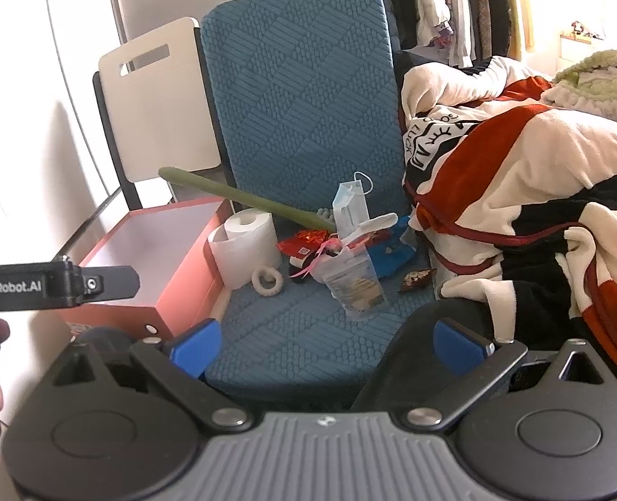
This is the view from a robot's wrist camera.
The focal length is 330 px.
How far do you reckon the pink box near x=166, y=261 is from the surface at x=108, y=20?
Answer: ~90.0cm
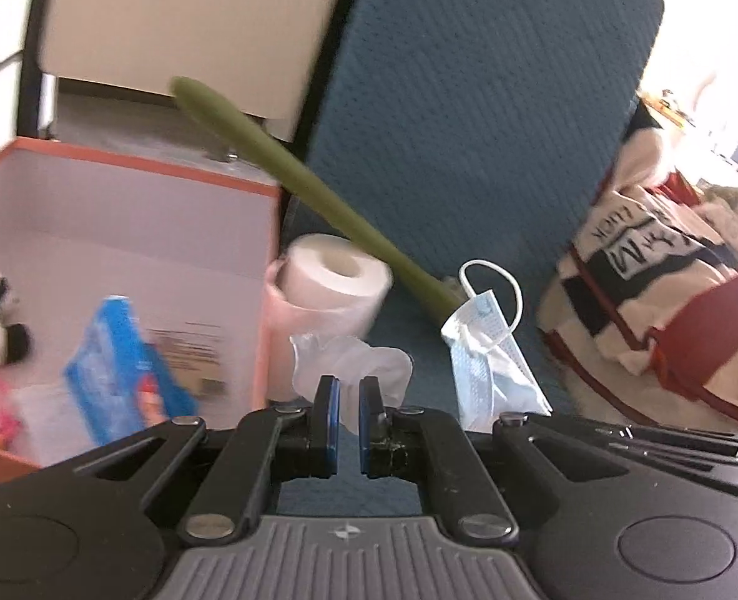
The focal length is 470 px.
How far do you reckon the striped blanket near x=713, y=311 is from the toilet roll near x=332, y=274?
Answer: ~40.6cm
